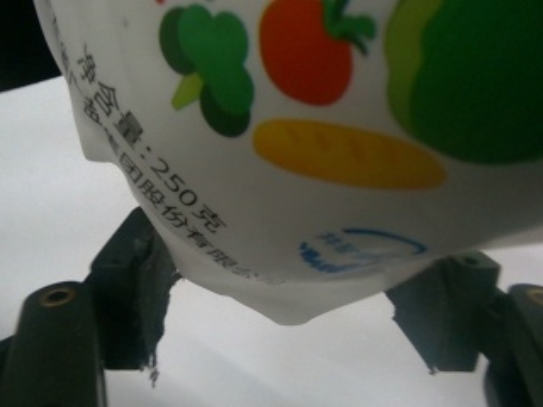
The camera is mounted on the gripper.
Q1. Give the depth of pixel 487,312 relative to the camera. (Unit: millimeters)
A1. 71 mm

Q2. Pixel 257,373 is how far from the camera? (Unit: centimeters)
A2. 14.6 cm

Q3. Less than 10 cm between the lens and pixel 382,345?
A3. No

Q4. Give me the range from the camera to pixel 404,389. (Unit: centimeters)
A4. 14.7 cm

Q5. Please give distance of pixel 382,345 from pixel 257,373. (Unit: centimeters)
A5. 5.6 cm

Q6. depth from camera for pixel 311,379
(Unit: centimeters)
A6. 14.7 cm

